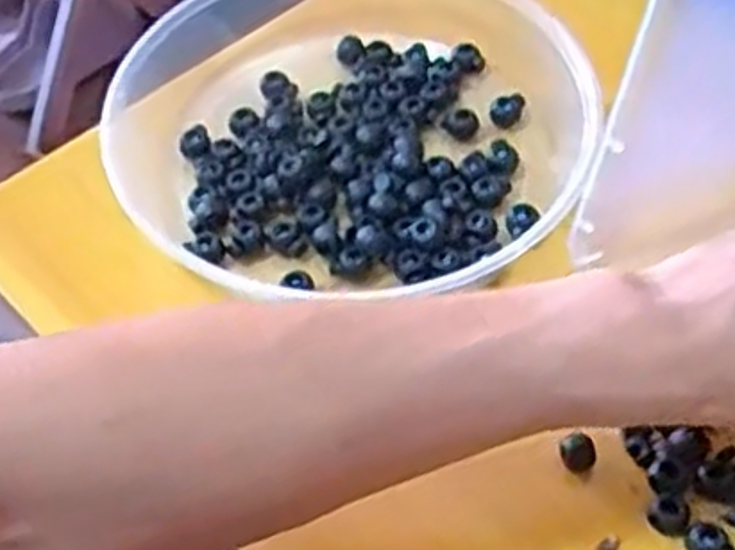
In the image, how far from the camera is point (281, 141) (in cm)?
56.0

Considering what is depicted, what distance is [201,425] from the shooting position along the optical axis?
322mm

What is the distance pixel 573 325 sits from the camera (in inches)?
14.26

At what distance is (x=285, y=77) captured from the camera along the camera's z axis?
0.592 meters

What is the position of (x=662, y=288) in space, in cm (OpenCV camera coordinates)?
(10.0, 0.5, 38.7)

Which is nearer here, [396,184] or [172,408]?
[172,408]

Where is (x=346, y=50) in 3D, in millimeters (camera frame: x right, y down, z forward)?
(-12, -117, 602)

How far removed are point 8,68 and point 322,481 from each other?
1144mm

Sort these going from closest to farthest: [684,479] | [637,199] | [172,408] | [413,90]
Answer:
[172,408] → [684,479] → [637,199] → [413,90]

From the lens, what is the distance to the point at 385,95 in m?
0.581

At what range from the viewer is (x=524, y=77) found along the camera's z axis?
603 millimetres

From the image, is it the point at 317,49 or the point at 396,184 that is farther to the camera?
the point at 317,49

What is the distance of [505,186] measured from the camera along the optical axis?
54.5cm

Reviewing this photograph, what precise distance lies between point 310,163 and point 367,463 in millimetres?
231

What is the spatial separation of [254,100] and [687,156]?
21.6cm

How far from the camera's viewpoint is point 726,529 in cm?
43.3

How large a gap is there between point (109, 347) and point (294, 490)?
0.238 feet

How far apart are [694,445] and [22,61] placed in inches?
43.73

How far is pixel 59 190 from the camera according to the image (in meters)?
0.583

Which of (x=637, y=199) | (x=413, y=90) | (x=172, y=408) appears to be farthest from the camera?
(x=413, y=90)

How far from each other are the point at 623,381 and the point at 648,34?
0.146 m

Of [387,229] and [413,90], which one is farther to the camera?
[413,90]

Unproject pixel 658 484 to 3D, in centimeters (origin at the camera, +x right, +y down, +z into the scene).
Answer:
(11.4, 8.2, 44.1)
